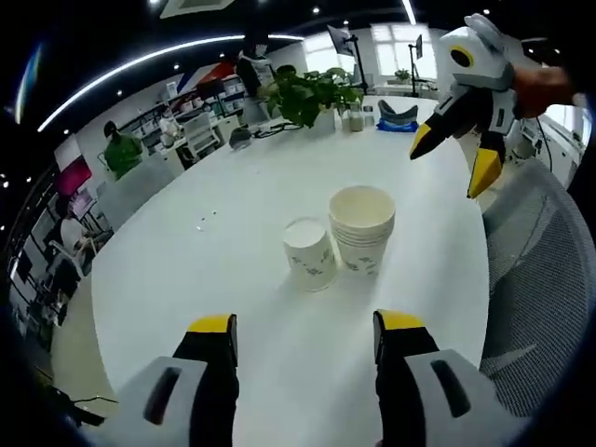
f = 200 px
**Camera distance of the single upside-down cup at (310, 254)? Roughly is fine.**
227 millimetres

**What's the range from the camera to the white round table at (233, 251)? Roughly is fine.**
363 millimetres

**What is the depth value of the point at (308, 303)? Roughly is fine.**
254 millimetres

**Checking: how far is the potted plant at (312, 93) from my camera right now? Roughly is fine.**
604 millimetres

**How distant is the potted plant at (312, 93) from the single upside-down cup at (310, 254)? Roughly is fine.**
633 millimetres

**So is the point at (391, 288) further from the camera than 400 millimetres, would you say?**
No

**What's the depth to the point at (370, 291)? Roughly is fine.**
245 millimetres

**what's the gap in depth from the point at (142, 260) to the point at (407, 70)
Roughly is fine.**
2355 millimetres

